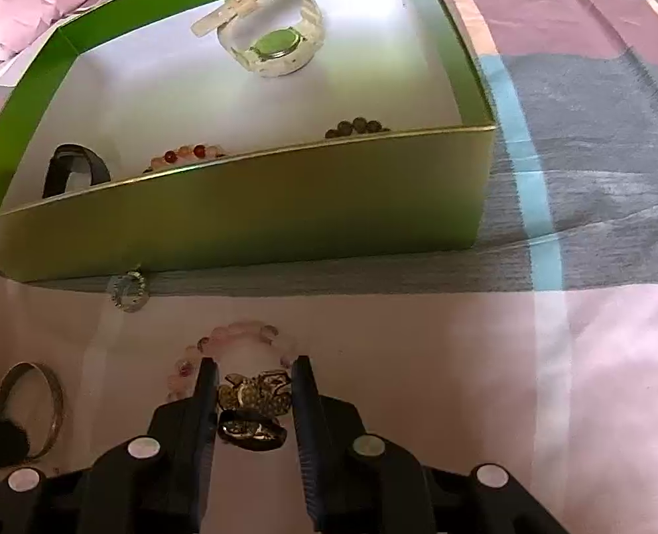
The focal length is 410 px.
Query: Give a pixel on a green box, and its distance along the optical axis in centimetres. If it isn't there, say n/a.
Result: (251, 232), 15.7 centimeters
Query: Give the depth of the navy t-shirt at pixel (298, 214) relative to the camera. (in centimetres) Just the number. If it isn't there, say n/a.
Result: n/a
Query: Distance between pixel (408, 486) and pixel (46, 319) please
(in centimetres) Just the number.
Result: 22.3
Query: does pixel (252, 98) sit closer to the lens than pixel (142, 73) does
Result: Yes.
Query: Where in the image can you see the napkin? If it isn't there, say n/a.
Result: n/a
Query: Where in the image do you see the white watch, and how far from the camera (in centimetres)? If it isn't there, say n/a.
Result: (270, 33), 23.4 centimeters
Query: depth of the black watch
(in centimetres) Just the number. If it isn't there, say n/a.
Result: 23.2
